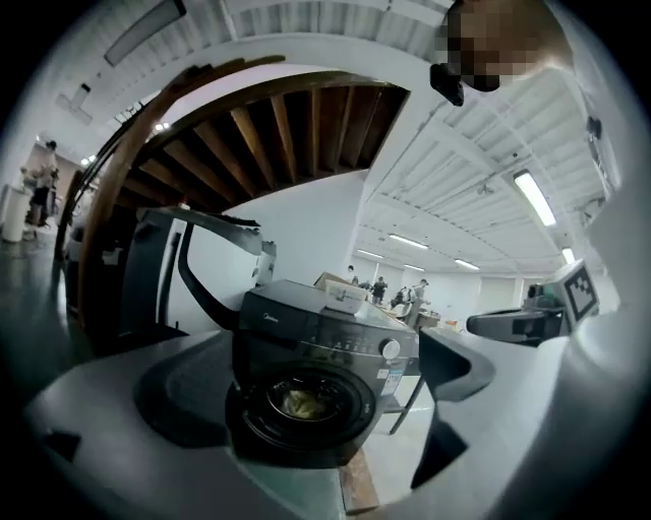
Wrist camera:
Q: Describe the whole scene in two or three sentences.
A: A fisheye view of a large white indoor space, with a dark grey front-loading washing machine in the middle and gripper parts around it. A curved wooden staircase rises behind it on the left, and a few people are in the background. Strip lights hang from the white ribbed ceiling, and a person with a blurred face is at the top right.
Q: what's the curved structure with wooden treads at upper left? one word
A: Staircase
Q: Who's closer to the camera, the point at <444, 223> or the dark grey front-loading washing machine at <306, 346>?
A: The dark grey front-loading washing machine at <306, 346>.
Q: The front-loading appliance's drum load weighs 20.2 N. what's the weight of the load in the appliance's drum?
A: The drum load weighs 20.2 N.
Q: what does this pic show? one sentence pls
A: A wide fisheye view from a gripper facing a dark front-loading washer in a bright room with a curved wooden staircase and people in the background.
